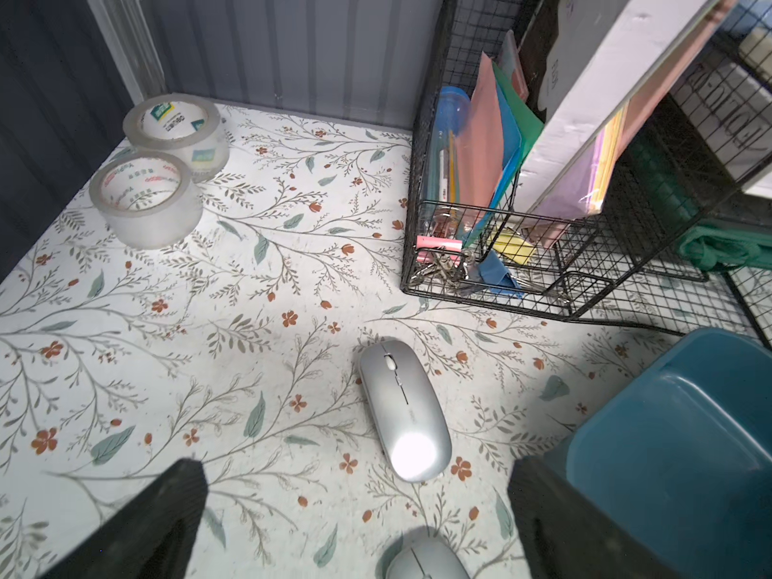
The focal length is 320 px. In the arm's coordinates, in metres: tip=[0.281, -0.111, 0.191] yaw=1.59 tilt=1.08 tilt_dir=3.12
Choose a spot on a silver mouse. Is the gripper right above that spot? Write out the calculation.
Silver mouse: pixel (406, 406)
Spot straight below the gripper: (333, 509)
Error right in the image: about 0.057 m
Error up in the image: about 0.065 m
Image right, in the arm's axes = (cos(yaw), sin(yaw)) = (cos(1.59), sin(1.59)) = (-0.019, 1.000)
Image up, in the arm's axes = (-sin(yaw), cos(yaw)) = (-1.000, -0.019)
Move = error right * image right + error up * image up = 0.057 * (-0.019, 1.000) + 0.065 * (-1.000, -0.019) = (-0.066, 0.056) m
New position = tip + move = (0.281, -0.111) + (-0.066, 0.056) = (0.215, -0.055) m
Length of the move = sqrt((-0.066)^2 + 0.056^2) = 0.087 m
Lined up (within 0.02 m)? 0.087 >= 0.02, so no
